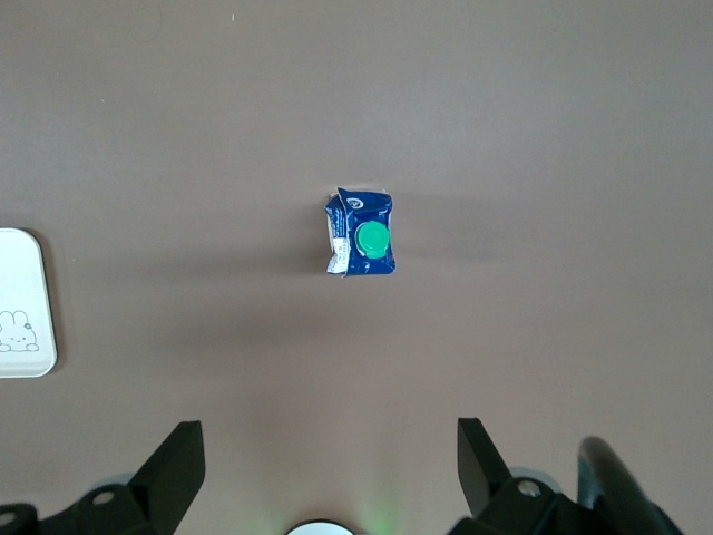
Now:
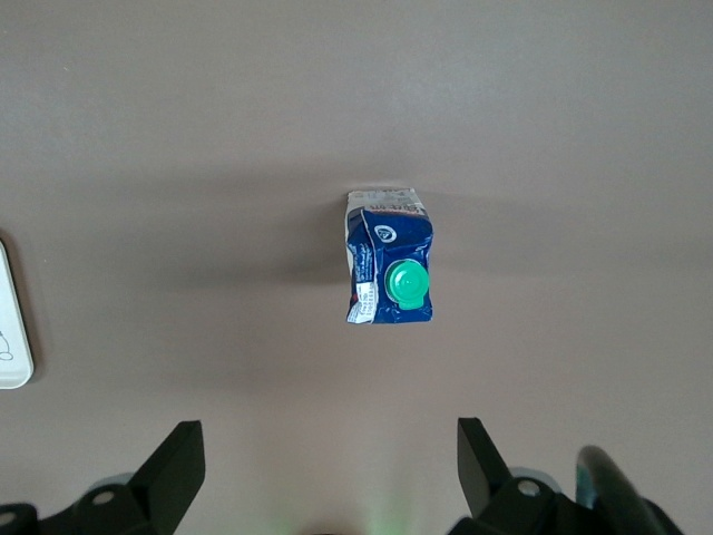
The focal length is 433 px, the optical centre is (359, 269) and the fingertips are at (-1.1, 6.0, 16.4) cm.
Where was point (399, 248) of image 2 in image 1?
[365, 211]
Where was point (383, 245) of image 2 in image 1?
[353, 210]
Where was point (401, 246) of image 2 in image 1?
[367, 210]
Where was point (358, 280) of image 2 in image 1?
[334, 235]
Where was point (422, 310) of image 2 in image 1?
[386, 261]
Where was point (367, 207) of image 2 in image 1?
[341, 187]
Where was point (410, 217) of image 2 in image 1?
[375, 193]
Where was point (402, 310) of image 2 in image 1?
[369, 259]
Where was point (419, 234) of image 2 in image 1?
[381, 202]
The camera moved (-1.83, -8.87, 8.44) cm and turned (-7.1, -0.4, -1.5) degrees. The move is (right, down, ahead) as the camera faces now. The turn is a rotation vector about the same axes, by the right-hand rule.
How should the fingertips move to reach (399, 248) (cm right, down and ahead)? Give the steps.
Same point in image 1: (365, 211)
Lens distortion: small
Without the rotation = (365, 211) rotated by (7.1, 0.4, 1.5) degrees = (370, 155)
Parallax in y = 155 - 248 = -93 px
Pixels from centre = 155 - 269 = -114 px
Depth = (focal length * move down - pixels from centre * move ahead) / parallax = (433 * (-8.87) - (-114) * 8.44) / (-93) = (-3840.71 - (-962.16)) / (-93) = -2878.55 / (-93) = 31.0 cm
Right of the camera = (x - centre x) * depth / focal length = (399 - 359) * 31.0 / 433 = 2.9 cm
Down from the camera = (y - centre y) * depth / focal length = (248 - 269) * 31.0 / 433 = -1.5 cm
From the fingertips = (right, down, depth) - fingertips = (2.9, -1.5, 31.0) - (-1.1, 6.0, 16.4) = (4.0, -7.5, 14.6) cm
Between the fingers? no
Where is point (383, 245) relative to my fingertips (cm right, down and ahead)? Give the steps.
Same point in image 1: (353, 210)
Lens distortion: small
Without the rotation = (353, 210) rotated by (7.1, 0.4, 1.5) degrees = (358, 154)
Parallax in y = 154 - 245 = -91 px
Pixels from centre = 154 - 269 = -115 px
Depth = (focal length * move down - pixels from centre * move ahead) / parallax = (433 * (-8.87) - (-115) * 8.44) / (-91) = (-3840.71 - (-970.6)) / (-91) = -2870.11 / (-91) = 31.5 cm
Right of the camera = (x - centre x) * depth / focal length = (383 - 359) * 31.5 / 433 = 1.7 cm
Down from the camera = (y - centre y) * depth / focal length = (245 - 269) * 31.5 / 433 = -1.7 cm
From the fingertips = (right, down, depth) - fingertips = (1.7, -1.7, 31.5) - (-1.1, 6.0, 16.4) = (2.8, -7.7, 15.1) cm
Between the fingers? no
